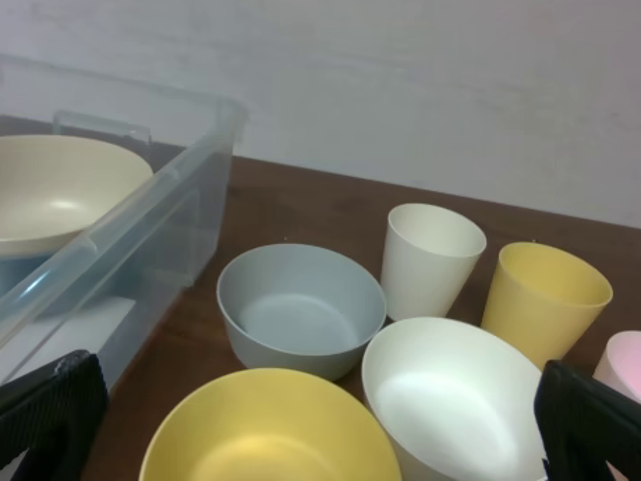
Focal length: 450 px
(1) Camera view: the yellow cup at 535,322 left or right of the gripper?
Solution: right
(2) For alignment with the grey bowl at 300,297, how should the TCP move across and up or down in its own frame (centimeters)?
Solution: left 1.3 cm and down 14.0 cm
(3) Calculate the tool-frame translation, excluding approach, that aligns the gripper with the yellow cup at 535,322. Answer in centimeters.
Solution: right 14.9 cm and down 11.3 cm
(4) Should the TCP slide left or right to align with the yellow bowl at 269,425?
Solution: left
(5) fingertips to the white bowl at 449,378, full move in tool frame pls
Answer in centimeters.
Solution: right 9.5 cm, down 15.8 cm and forward 17.5 cm
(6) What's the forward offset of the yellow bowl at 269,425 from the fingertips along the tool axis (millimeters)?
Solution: 119 mm
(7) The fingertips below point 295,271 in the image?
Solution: yes
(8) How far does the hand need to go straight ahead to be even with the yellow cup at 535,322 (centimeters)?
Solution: 17.9 cm
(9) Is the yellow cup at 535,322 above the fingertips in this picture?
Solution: yes
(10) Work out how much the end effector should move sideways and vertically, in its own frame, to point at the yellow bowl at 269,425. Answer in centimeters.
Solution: left 2.6 cm and down 14.2 cm
